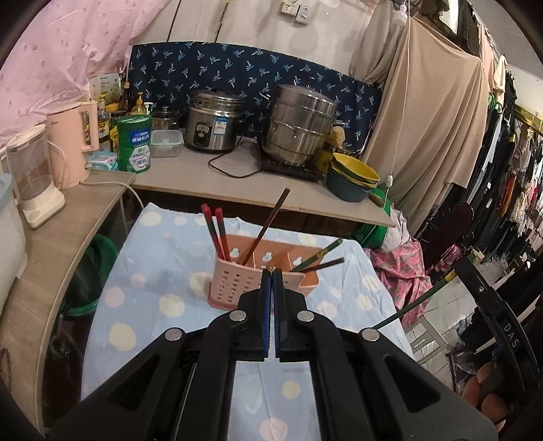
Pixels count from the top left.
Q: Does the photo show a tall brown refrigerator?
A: Nope
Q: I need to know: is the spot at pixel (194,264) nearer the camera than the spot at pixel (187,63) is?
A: Yep
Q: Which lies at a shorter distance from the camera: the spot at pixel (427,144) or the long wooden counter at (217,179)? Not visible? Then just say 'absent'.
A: The long wooden counter at (217,179), it seems.
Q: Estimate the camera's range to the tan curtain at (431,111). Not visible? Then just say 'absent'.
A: 86 cm.
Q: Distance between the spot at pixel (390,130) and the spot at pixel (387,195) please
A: About 50 cm.
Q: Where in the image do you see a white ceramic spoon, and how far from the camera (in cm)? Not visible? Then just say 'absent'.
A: absent
